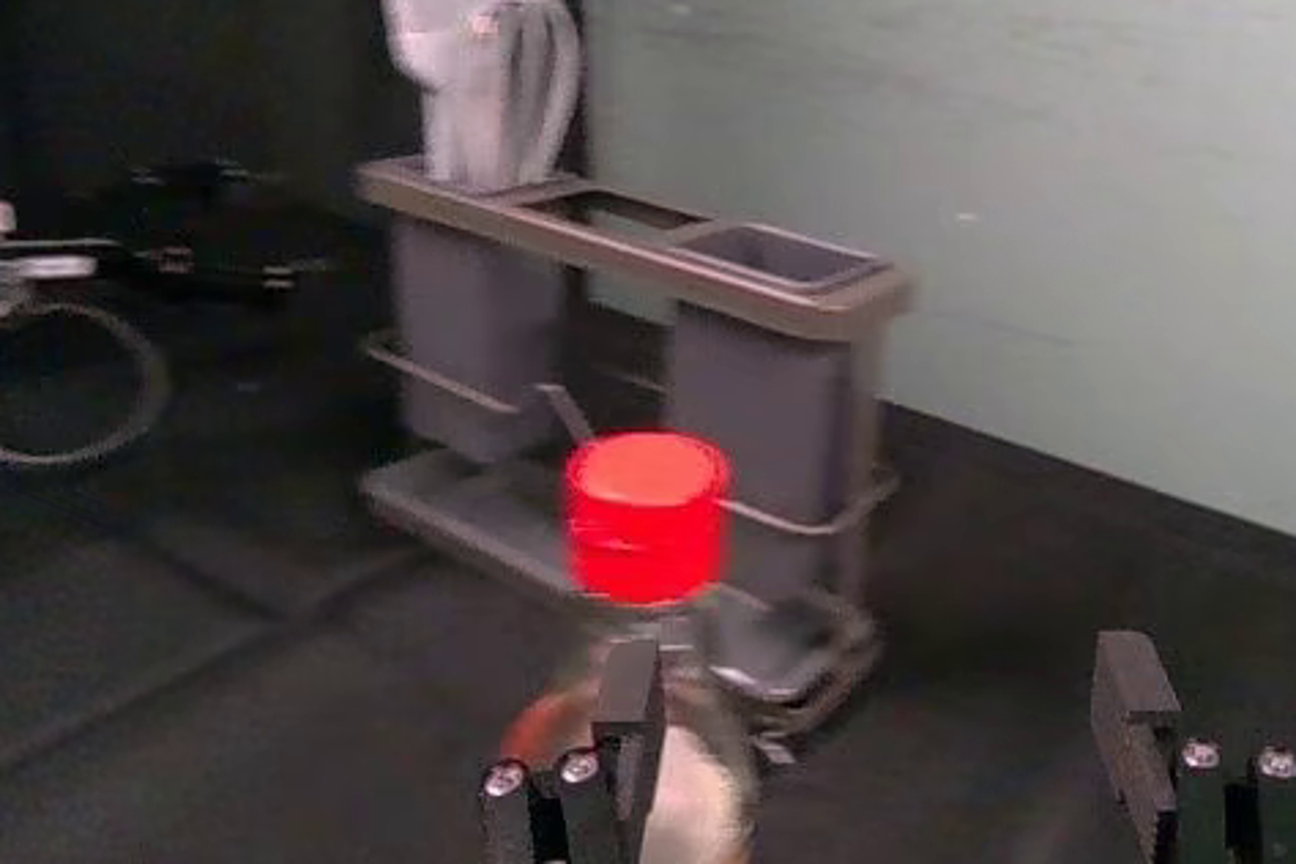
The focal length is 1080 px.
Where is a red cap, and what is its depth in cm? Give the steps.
Location: (646, 493)
Opposite edges: (648, 433), (648, 602)
Apparent size = 602 − 433 = 169 px
Physical size ≈ 3.3 cm
Depth = focal length × physical size ÷ apparent size = 1080 × 3.3 ÷ 169 = 21.1 cm
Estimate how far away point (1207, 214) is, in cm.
81.9
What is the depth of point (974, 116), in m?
0.900
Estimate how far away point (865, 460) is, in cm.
37.6
